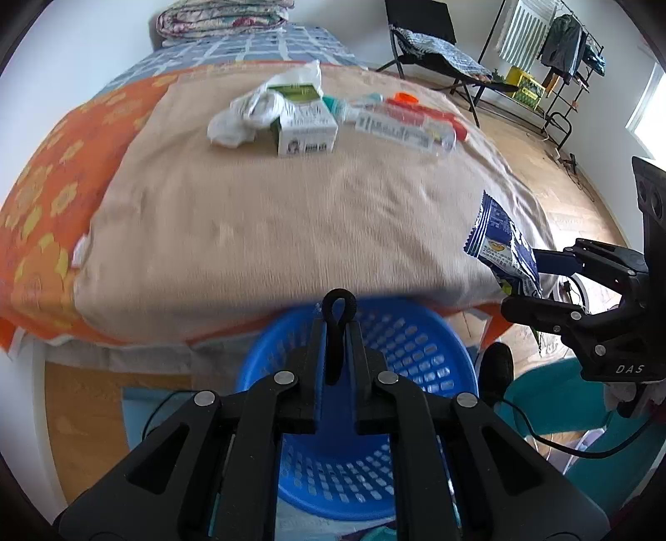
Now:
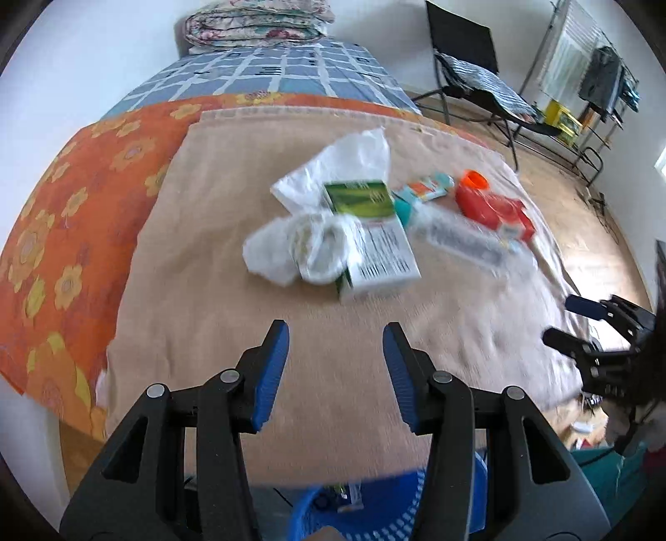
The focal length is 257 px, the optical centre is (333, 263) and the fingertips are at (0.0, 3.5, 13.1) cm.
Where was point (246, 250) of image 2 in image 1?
[209, 125]
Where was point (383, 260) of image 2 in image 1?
[307, 118]
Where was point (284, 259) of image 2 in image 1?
[234, 121]
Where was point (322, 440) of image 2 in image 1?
[258, 249]
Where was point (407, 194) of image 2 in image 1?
[337, 97]
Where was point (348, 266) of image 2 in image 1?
[279, 117]
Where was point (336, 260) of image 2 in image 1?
[268, 110]
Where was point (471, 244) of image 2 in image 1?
[397, 130]
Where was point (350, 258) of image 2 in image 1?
[282, 116]
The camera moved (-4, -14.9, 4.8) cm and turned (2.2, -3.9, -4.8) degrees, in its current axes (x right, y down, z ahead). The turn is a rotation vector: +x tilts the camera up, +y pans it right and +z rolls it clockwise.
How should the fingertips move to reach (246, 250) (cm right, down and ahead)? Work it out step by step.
Same point in image 1: (209, 125)
Lens distortion: too large to triangulate
Depth ≈ 21.1 cm
Right of the camera ≈ -7.4 cm
Down from the camera ≈ -1.1 cm
Offset = (right, down, depth) − fingertips = (-7.4, -1.1, 21.1) − (0.0, 3.5, 13.1) = (-7.4, -4.6, 8.0) cm
Between the fingers? no
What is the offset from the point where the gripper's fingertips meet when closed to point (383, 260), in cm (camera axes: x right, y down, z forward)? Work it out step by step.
Same point in image 1: (307, 118)
Lens distortion: too large to triangulate
Depth ≈ 21.1 cm
Right of the camera = (x − centre x) × depth ÷ focal length = (383 − 333) × 21.1 ÷ 257 = 4.1 cm
Down from the camera = (y − centre y) × depth ÷ focal length = (260 − 263) × 21.1 ÷ 257 = -0.2 cm
Offset = (right, down, depth) − fingertips = (4.1, -0.2, 21.1) − (0.0, 3.5, 13.1) = (4.1, -3.7, 8.0) cm
Between the fingers? no
